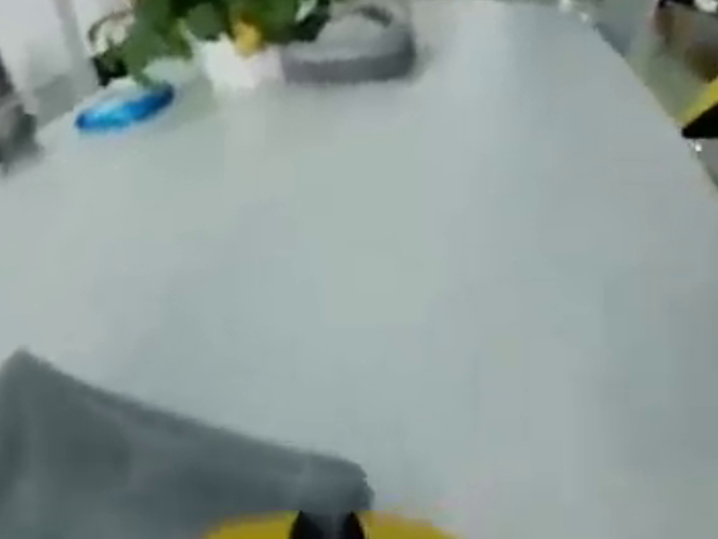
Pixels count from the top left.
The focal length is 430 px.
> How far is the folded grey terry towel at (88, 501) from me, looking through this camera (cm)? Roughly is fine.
11 cm
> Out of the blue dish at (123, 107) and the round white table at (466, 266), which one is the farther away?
the blue dish
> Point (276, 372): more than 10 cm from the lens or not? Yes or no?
yes
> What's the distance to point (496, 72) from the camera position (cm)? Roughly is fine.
53 cm
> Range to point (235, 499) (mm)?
118 mm
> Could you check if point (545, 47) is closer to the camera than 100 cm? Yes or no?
yes
